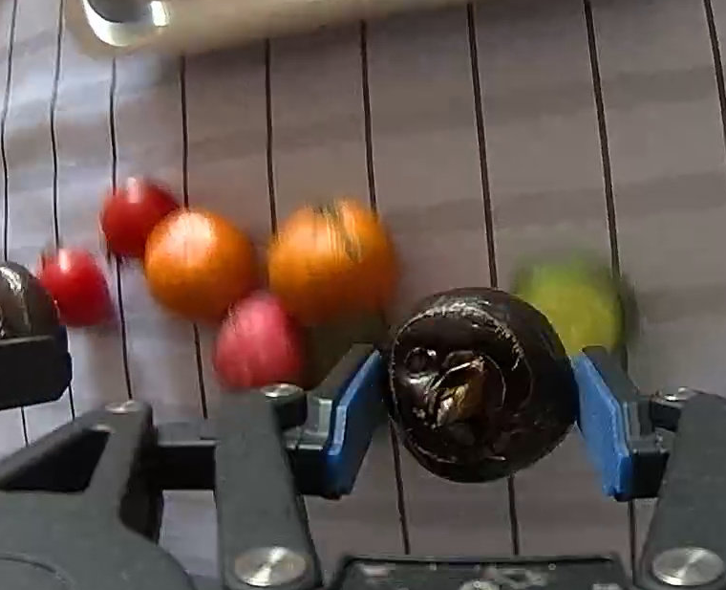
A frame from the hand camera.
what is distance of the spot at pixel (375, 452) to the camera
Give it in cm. 25.9
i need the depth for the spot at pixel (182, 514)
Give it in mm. 289
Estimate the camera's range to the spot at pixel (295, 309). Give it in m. 0.235
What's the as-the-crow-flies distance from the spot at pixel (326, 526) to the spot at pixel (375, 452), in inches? 1.6
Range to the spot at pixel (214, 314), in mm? 252
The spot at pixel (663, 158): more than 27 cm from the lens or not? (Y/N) N
